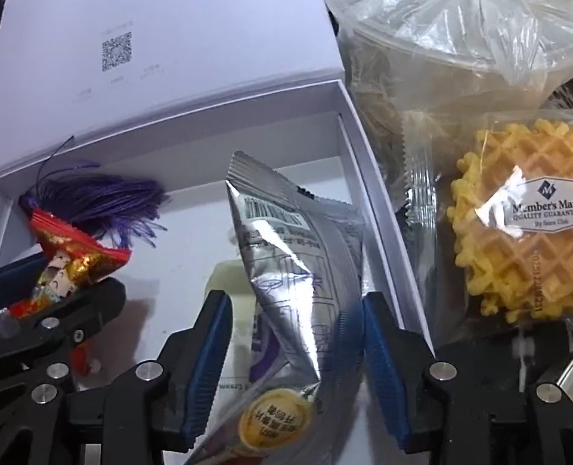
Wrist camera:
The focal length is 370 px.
- In three-dimensional space, how far apart are the spot at <392, 332> and the spot at <24, 246> (centimetres)? Round it. Answer in JSON.
- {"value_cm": 23}
- Say the depth of the spot at <392, 332>. Use centimetres. Round it. Answer in JSON.
- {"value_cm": 9}
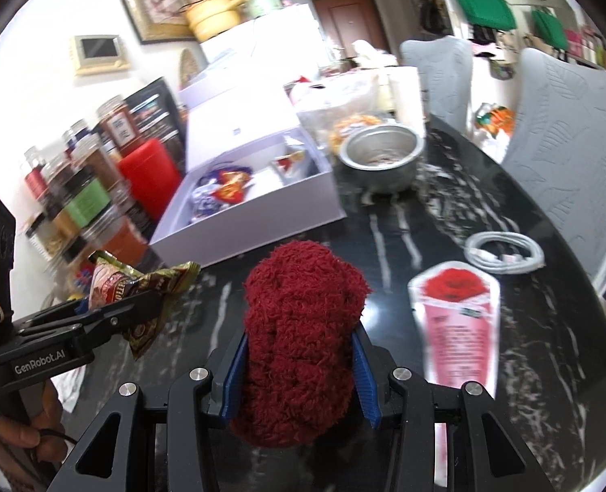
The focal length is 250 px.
- In three-dimensional space, how far apart are the spot at <235, 366> and the spot at <495, 253> (centimetres)? Round it. Answer in JSON.
- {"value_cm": 22}
- Say the depth of the spot at <235, 366>. Use centimetres. Round it. Answer in JSON.
- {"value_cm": 8}
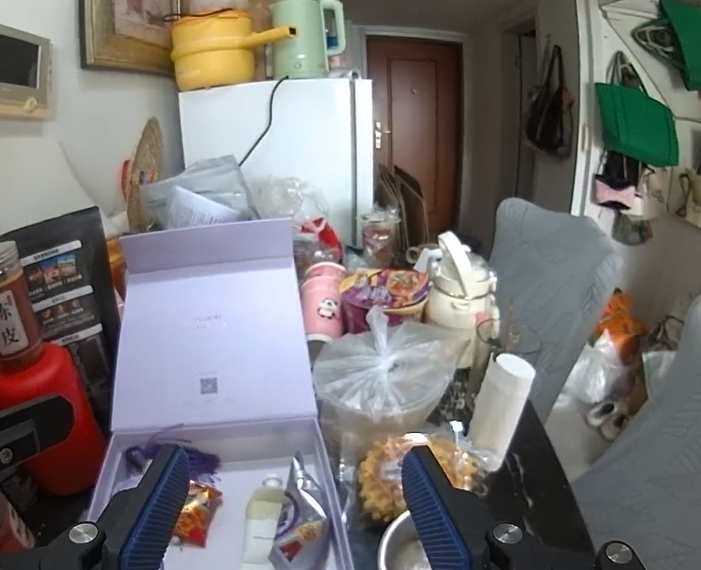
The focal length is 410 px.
- In three-dimensional space, how far apart are the spot at <496, 459> and the spot at <504, 484> (centimetres)? Round it. Answer in JSON.
- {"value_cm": 3}
- Say the depth of the spot at <64, 260>. Use centimetres. Round it. Answer in JSON.
- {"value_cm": 38}
